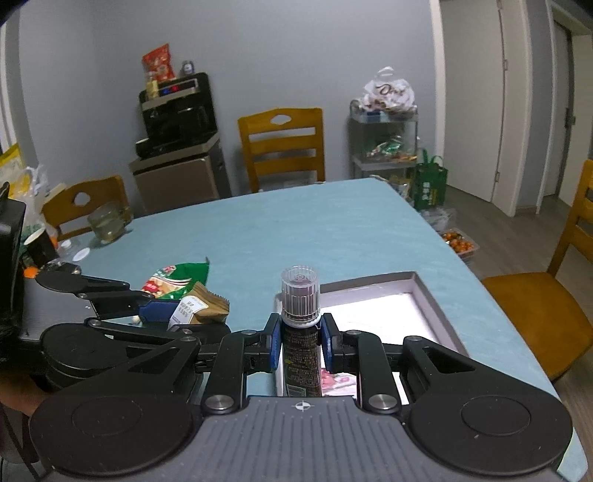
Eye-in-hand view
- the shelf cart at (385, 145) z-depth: 1.36 metres
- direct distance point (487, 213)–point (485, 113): 0.87 metres
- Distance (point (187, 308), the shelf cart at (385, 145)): 1.43 metres
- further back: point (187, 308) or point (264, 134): point (264, 134)
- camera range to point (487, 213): 1.93 metres
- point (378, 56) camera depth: 1.18 metres
